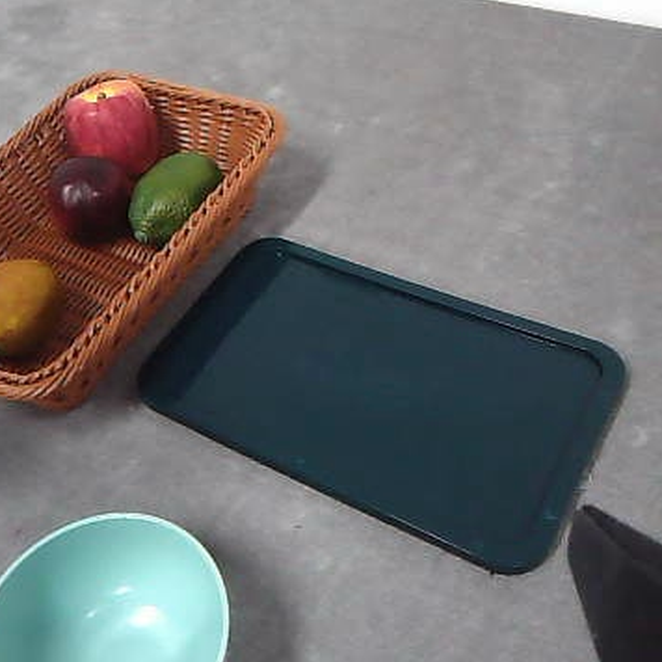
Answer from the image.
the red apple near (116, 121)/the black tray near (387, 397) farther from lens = red apple
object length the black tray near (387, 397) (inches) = 10.7
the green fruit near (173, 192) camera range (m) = 0.574
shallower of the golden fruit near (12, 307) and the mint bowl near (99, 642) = mint bowl
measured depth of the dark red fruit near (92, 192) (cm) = 57.9
